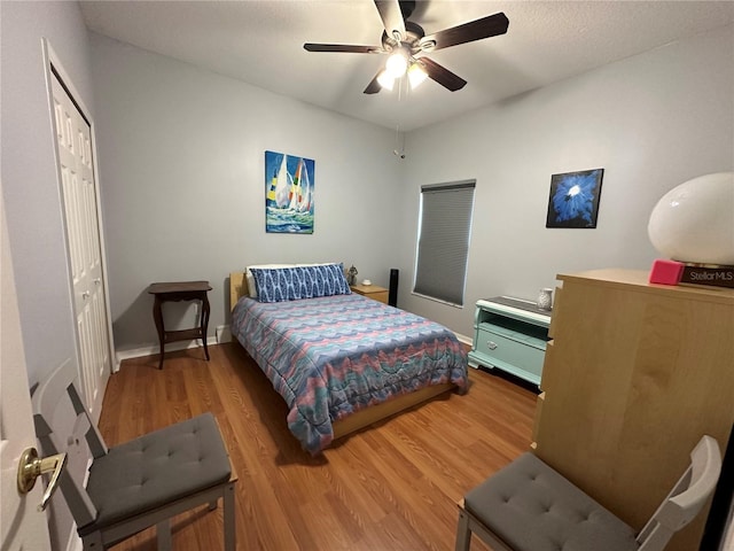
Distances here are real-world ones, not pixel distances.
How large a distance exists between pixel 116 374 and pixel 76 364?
130 centimetres

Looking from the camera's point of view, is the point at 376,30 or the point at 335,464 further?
the point at 376,30

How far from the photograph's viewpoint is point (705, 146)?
202cm

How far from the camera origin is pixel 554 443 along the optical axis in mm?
1145

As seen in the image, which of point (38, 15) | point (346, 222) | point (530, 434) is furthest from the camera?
point (346, 222)

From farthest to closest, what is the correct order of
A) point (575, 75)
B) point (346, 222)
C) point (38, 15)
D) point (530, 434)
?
point (346, 222) → point (575, 75) → point (530, 434) → point (38, 15)

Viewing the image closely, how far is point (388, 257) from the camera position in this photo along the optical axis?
4516 millimetres

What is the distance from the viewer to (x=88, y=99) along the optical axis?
2.22 m

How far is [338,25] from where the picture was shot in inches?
83.4

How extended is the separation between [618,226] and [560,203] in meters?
0.49

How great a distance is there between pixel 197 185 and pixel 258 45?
136cm

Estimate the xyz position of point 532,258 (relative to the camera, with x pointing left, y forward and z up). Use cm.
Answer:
(-165, 298, 17)

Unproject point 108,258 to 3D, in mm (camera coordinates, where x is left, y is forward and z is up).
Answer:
(2271, 2637, 146)

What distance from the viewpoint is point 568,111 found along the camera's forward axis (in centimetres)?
267

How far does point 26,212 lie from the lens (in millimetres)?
1037

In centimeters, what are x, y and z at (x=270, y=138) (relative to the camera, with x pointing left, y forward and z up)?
(106, 328, 149)

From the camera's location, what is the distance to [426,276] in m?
4.15

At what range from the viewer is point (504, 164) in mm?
3160

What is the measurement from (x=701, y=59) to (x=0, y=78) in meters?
3.62

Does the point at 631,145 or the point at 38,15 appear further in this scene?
the point at 631,145

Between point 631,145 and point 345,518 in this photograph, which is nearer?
point 345,518

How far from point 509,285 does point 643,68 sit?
1.98 meters

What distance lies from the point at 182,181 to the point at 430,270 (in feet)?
9.87
